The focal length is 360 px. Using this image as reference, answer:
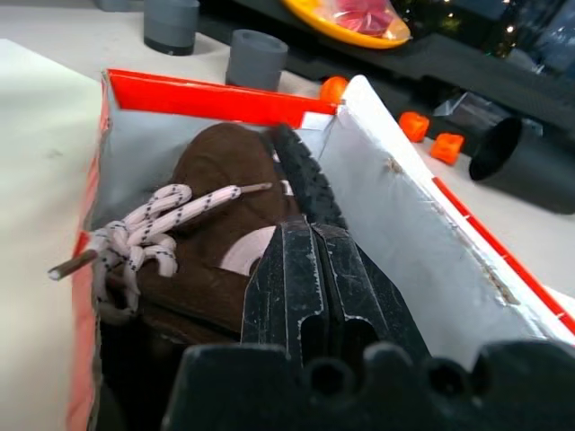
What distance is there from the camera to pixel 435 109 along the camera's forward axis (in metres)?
0.460

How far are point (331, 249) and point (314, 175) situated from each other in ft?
0.330

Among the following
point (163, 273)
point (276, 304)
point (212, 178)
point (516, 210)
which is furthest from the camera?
point (516, 210)

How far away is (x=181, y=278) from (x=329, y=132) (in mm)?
157

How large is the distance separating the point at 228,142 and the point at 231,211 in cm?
4.3

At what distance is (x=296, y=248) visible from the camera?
0.079 metres

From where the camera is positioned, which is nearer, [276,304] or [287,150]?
[276,304]

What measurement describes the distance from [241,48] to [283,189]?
26.3 centimetres

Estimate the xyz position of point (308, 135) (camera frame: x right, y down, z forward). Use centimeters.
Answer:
(1.7, -5.2, 23.6)

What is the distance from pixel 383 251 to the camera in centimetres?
18.9

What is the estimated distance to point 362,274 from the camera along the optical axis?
0.074 meters

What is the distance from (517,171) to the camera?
38.2 cm

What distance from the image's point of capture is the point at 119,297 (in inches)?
4.63

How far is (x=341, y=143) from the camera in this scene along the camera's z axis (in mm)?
230

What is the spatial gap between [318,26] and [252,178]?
0.313m

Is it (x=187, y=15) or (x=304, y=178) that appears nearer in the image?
(x=304, y=178)

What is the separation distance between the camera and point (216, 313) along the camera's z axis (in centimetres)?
11.5

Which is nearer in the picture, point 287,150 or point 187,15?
point 287,150

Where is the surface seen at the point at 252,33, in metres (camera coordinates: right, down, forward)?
(-0.033, -0.197, 0.389)

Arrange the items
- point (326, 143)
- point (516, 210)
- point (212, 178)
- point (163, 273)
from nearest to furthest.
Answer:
point (163, 273) → point (212, 178) → point (326, 143) → point (516, 210)

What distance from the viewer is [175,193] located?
5.85 inches

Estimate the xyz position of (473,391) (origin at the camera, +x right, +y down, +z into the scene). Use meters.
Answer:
(0.029, 0.028, 0.054)

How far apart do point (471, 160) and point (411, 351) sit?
437 mm
